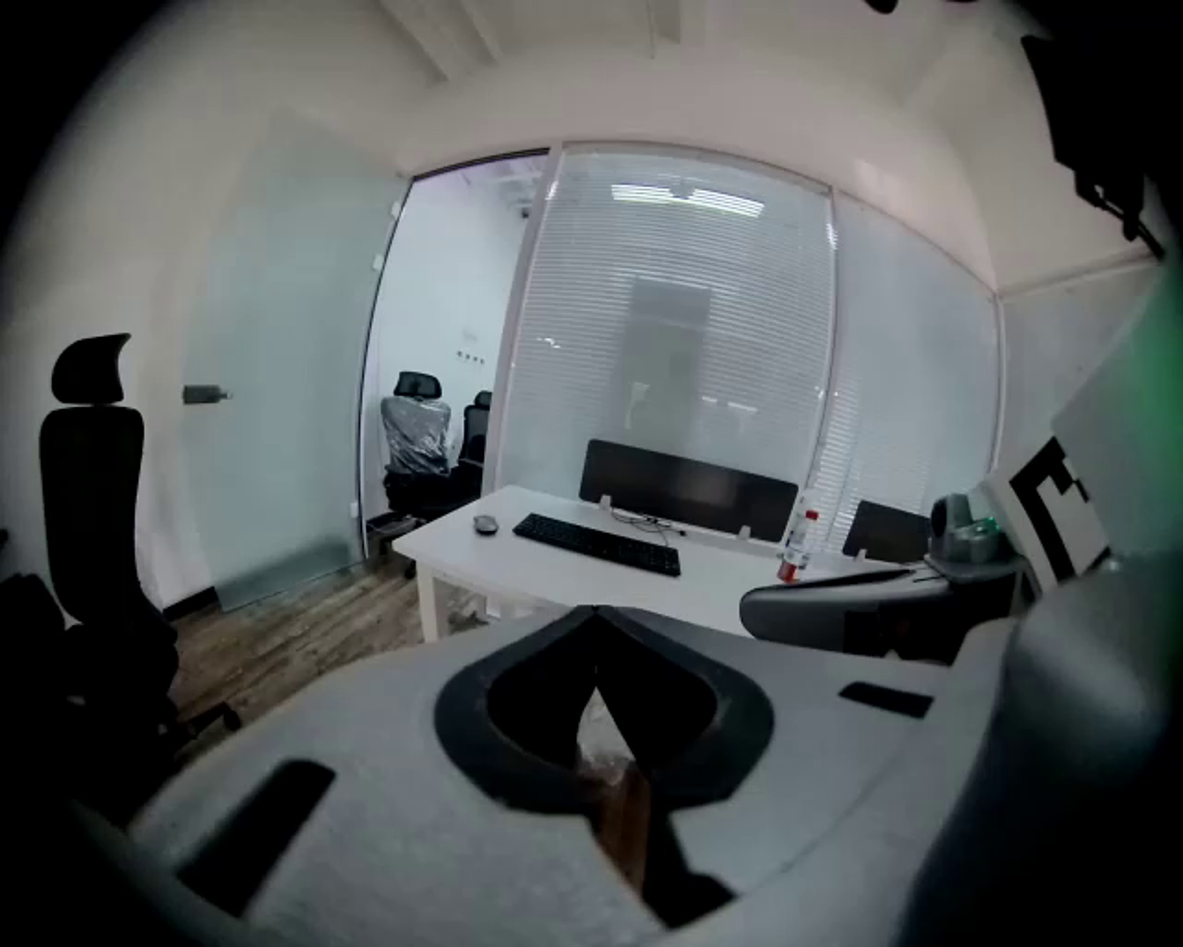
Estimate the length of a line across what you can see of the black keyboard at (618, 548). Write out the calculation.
True size ≈ 44.0 cm
Opposite edges: (517, 524), (679, 564)
Size in the image = sqrt((679 - 517)^2 + (564 - 524)^2) = 167 px
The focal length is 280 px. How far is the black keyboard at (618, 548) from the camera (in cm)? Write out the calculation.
Distance from the camera = focal length * true size / size in the image = 280 * 44.0 / 167 = 73.8 cm
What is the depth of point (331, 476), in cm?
119.0
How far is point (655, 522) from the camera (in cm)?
98.7
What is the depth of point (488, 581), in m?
0.514
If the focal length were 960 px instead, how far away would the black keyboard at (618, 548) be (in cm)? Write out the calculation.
Distance from the camera = focal length * true size / size in the image = 960 * 44.0 / 167 = 252.9 cm
